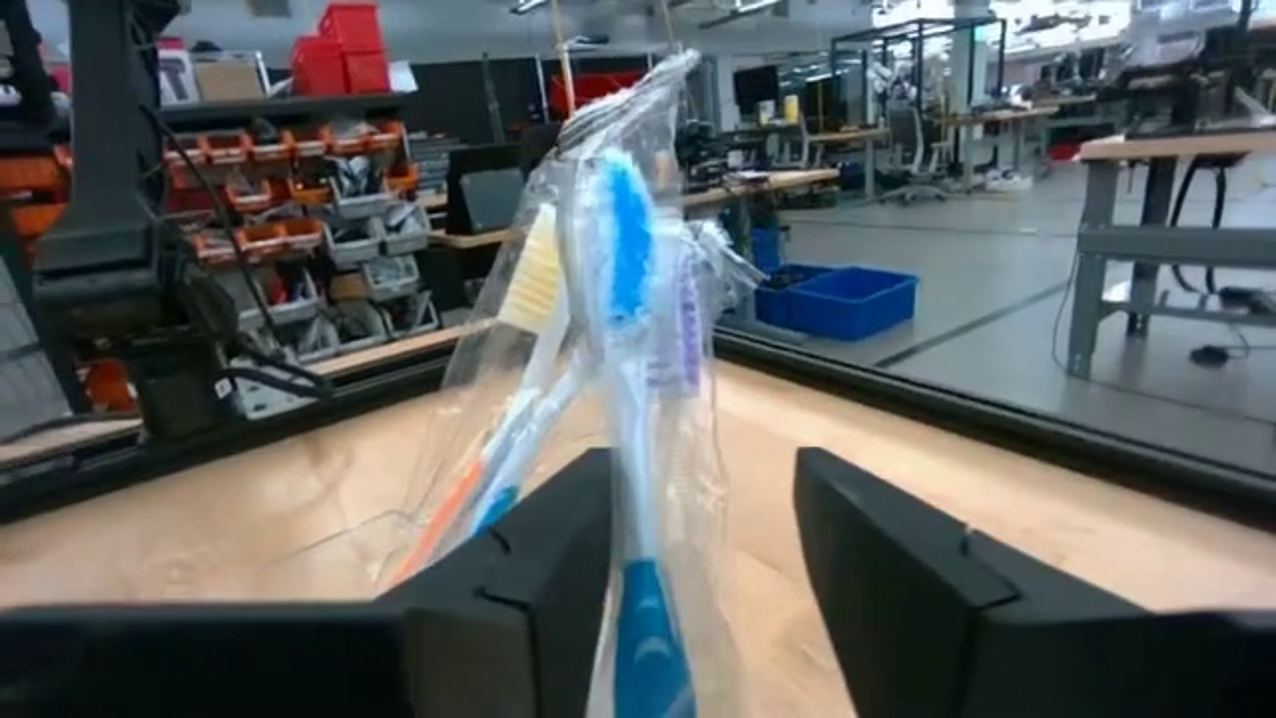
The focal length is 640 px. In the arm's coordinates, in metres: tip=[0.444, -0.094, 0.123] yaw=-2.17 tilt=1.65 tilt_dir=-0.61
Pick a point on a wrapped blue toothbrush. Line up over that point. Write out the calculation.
Wrapped blue toothbrush: pixel (637, 399)
Where the gripper would land: (702, 470)
Gap right in the image ≈ -0.009 m
Gap up in the image ≈ 0.000 m
Image right, in the arm's axes = (cos(yaw), sin(yaw)) = (cos(-2.17), sin(-2.17)) = (-0.564, -0.826)
Image up, in the arm's axes = (-sin(yaw), cos(yaw)) = (0.826, -0.564)
Move = gap right × image right + gap up × image up = -0.009 × (-0.564, -0.826) + 0.000 × (0.826, -0.564) = (0.005, 0.007) m
Goal = tip + move = (0.444, -0.094) + (0.005, 0.007) = (0.449, -0.087) m
Length of the move = √(0.005² + 0.007²) = 0.009 m
Lined up already (within 0.02 m)? 0.009 < 0.02, so yes
